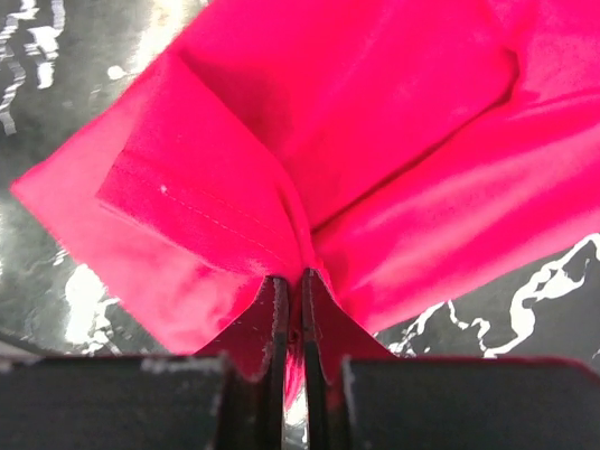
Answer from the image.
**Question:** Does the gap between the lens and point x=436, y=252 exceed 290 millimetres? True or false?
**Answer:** False

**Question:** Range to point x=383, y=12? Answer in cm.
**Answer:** About 15.7 centimetres

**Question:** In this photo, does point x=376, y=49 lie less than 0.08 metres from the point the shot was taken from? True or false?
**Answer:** False

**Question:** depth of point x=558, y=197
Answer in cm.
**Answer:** About 18.0 centimetres

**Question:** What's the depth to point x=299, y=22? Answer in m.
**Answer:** About 0.159 metres

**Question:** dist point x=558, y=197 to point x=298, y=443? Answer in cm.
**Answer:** About 14.3 centimetres

